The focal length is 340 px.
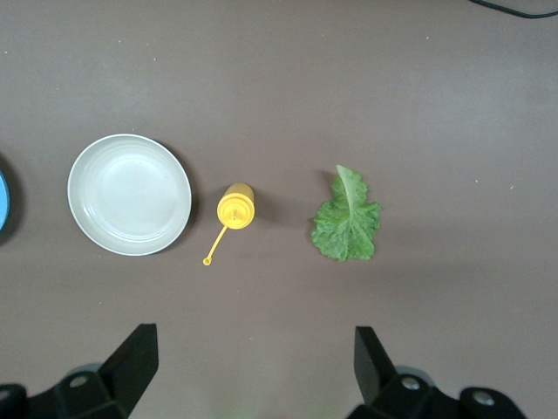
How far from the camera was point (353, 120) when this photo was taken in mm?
553

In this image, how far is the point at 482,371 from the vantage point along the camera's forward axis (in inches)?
25.41

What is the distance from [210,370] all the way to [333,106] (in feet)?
1.723

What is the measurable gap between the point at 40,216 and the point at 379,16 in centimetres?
64.9

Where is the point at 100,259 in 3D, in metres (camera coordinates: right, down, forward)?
(-0.316, 0.085, 0.586)

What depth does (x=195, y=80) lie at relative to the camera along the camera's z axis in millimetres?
535

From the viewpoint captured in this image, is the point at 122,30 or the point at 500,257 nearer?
the point at 122,30

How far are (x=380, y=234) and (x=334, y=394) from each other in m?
0.325

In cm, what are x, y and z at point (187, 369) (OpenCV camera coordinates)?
(-17.5, 29.8, 63.0)

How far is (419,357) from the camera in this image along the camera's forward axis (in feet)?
2.087

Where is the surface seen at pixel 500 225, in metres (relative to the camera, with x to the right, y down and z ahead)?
(0.389, 0.026, 0.592)

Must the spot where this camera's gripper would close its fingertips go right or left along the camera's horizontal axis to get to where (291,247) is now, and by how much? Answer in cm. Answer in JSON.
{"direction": "right", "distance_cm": 2.9}

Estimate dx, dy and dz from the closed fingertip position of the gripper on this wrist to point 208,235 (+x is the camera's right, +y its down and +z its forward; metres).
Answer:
(-0.114, -0.018, 0.419)

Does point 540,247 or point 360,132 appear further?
point 540,247

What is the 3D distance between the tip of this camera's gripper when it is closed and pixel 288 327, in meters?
0.481

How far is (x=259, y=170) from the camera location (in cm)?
56.5

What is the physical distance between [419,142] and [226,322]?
18.19 inches

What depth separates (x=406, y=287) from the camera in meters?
0.609

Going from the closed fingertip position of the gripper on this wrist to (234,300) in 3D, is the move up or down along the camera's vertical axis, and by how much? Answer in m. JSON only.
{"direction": "down", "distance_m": 0.102}

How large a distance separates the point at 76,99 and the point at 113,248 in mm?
247

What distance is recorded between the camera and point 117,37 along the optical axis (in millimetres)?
521

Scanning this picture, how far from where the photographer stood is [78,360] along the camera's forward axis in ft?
2.035

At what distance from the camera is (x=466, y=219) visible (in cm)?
58.8

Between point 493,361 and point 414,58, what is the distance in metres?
0.578

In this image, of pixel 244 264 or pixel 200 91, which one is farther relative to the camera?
pixel 244 264
